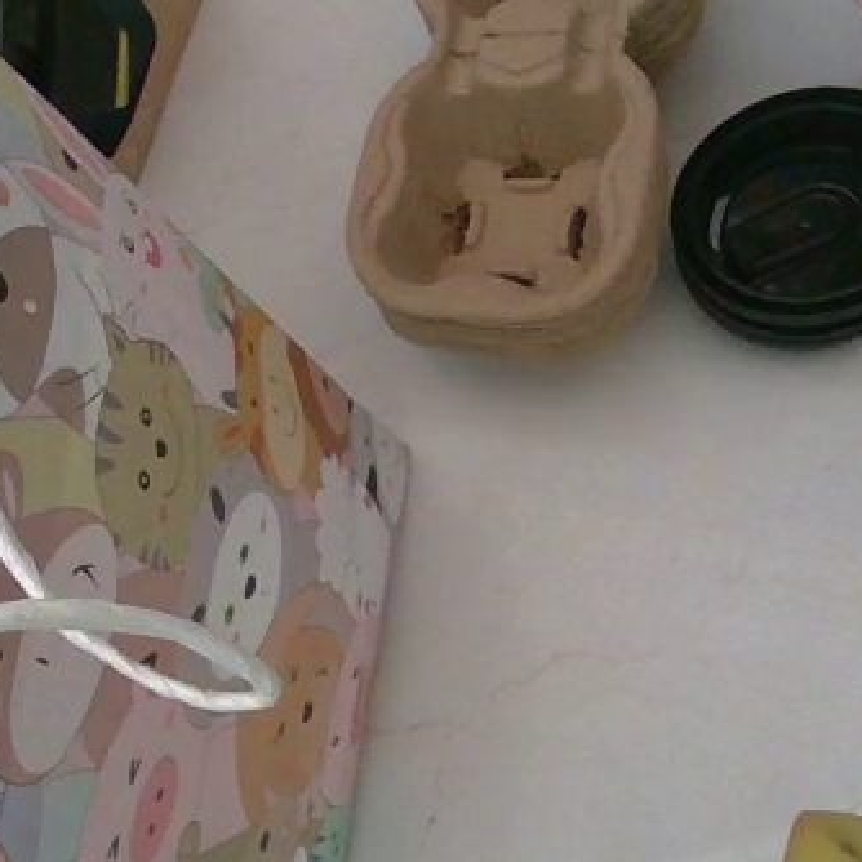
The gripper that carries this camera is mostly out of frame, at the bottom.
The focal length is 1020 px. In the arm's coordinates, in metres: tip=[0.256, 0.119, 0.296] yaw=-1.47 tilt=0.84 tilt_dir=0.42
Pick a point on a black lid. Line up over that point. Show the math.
Black lid: at (811, 205)
Going straight down, the gripper lands at: (636, 840)
Error right in the picture ≈ 0.082 m
Error up in the picture ≈ 0.216 m
Picture right, in the arm's axes = (cos(yaw), sin(yaw)) = (cos(-1.47), sin(-1.47)) = (0.101, -0.995)
Picture up, in the arm's axes = (-sin(yaw), cos(yaw)) = (0.995, 0.101)
Move = error right × picture right + error up × picture up = 0.082 × (0.101, -0.995) + 0.216 × (0.995, 0.101) = (0.223, -0.060) m
Goal = tip + move = (0.256, 0.119) + (0.223, -0.060) = (0.479, 0.059) m
Distance to move = √(0.223² + (-0.060)²) = 0.231 m
Lined up already (within 0.02 m)? 0.231 ≥ 0.02, so no
